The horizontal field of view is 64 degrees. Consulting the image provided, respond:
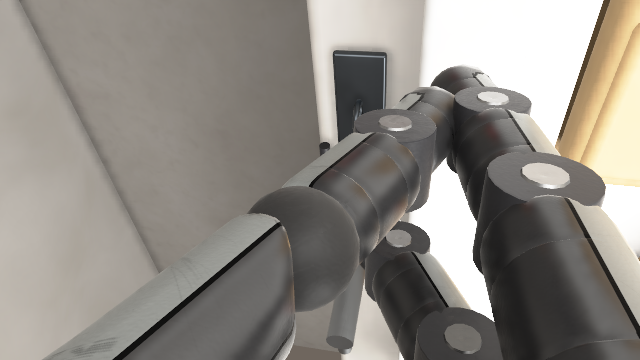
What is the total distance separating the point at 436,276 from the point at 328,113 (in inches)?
16.49

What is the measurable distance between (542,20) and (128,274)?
204.2 cm

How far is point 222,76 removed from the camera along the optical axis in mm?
1432

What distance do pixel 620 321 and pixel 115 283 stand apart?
211.6 centimetres

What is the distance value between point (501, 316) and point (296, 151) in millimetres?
1524

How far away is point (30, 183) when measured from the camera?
58.66 inches

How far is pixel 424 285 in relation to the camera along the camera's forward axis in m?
0.112

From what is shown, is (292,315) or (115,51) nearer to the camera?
(292,315)

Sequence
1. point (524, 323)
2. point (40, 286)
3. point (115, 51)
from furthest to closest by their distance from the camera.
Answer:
point (40, 286)
point (115, 51)
point (524, 323)

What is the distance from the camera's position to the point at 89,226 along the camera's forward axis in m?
1.777

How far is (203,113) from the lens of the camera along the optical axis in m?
1.547

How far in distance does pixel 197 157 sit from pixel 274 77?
458 millimetres

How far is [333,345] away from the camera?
0.517 metres

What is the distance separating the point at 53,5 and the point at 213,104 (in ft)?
1.618

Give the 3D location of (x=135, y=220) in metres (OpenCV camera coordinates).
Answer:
(-0.737, 0.162, 2.033)

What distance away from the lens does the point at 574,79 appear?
295 millimetres

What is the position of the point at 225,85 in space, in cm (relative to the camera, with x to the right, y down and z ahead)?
(-27.0, -27.0, 145.3)

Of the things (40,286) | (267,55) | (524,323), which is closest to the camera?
(524,323)

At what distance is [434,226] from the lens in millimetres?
271

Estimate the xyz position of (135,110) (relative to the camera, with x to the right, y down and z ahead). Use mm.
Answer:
(-579, -218, 1597)

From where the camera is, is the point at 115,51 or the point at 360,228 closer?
the point at 360,228

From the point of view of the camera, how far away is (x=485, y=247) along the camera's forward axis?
0.076 m

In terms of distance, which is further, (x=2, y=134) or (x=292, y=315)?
(x=2, y=134)
